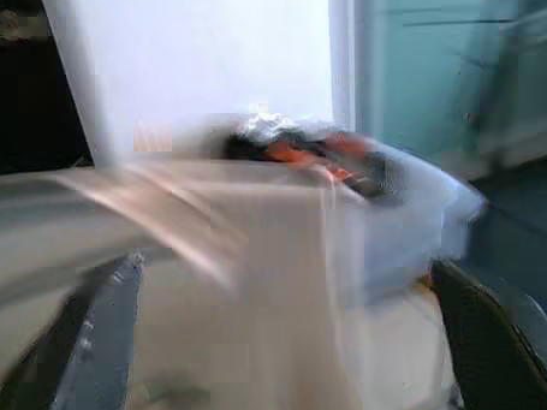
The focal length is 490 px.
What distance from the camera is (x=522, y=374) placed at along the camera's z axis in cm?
7.5

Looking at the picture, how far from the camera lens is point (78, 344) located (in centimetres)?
7.6

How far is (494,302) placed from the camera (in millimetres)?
87

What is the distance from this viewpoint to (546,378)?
0.235ft

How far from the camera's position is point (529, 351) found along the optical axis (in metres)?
0.076

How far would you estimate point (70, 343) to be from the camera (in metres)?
0.075

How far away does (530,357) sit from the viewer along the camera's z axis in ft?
0.246

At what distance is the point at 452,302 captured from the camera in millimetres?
100

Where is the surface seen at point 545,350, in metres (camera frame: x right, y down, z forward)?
(0.042, 0.023, 0.075)

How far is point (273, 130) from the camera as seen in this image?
1230mm
